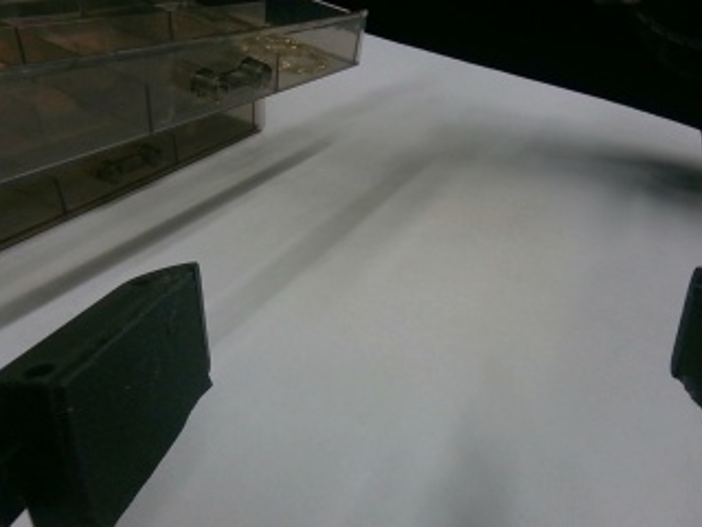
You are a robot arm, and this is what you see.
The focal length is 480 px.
Q1. Along the viewing direction, how far away is the point at <128, 110>? Give it in cm. Number only.
A1. 16.7

Q2. distance from camera to the point at <437, 97>? Give it in cm. Number only.
A2. 46.1

Q3. Is the point at <354, 271> less than 57 centimetres from the camera?
A3. Yes

Q4. the point at <1, 143> further than 10 centimetres from cam
A4. Yes

Q5. is the point at <481, 354> more distant from the lens than the point at <88, 468>
A5. Yes

Q6. Estimate the distance between the camera and the point at <240, 216>. Give it in cm. Number only.
A6. 26.6

